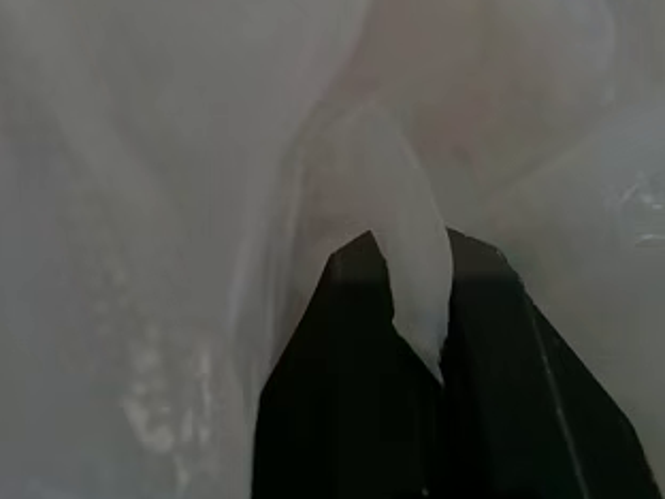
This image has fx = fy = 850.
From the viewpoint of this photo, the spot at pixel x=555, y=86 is 10.3 centimetres away.
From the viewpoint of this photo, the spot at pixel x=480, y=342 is 6.9 centimetres away.
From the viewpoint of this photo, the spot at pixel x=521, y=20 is 10.3 centimetres away.
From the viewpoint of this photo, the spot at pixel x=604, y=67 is 10.2 centimetres away.
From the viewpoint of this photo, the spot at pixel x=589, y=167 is 10.2 centimetres away.
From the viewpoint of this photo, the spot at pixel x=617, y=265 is 10.2 centimetres away.
